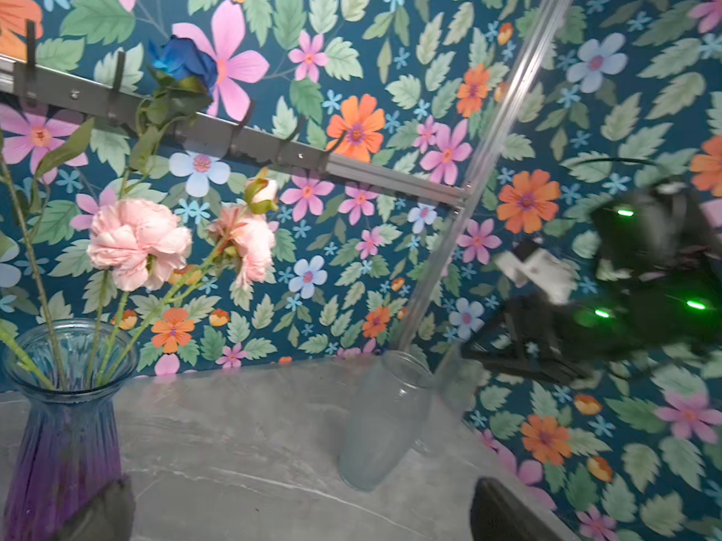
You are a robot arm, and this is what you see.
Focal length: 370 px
gripper goes 0.2 m forward, fingertips past the blue rose?
Answer:
no
Should the blue rose be moved right or left so that it lands in the horizontal middle of the photo?
Answer:
right
which way vertically in the image should the gripper go to move toward the blue rose, down or up?
Answer:
up
